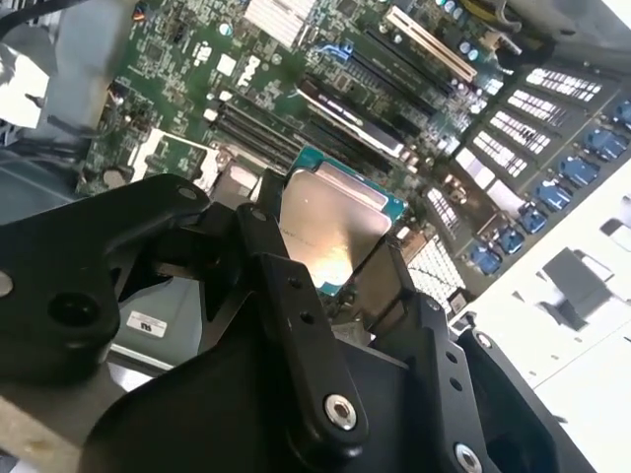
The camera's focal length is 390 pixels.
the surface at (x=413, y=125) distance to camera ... 34.1 centimetres
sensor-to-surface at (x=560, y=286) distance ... 35.0 centimetres
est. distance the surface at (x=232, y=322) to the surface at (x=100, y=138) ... 33.2 centimetres
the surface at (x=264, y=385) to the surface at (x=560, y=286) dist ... 36.3 centimetres
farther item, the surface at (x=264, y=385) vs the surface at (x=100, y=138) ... the surface at (x=100, y=138)
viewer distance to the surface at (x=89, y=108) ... 34.8 centimetres
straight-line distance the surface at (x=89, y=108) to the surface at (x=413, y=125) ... 29.1 centimetres
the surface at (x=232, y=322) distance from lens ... 8.9 centimetres
